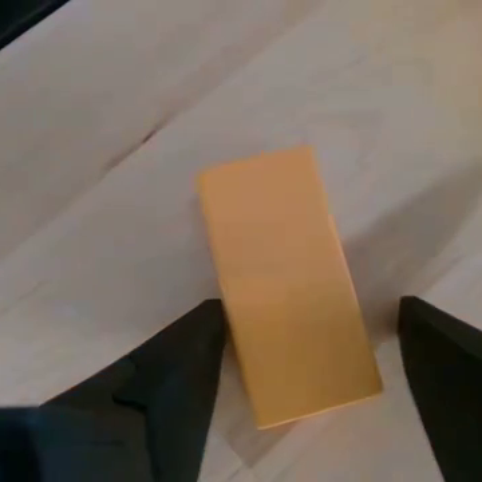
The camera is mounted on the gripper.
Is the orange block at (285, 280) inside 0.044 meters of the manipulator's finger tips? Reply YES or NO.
YES
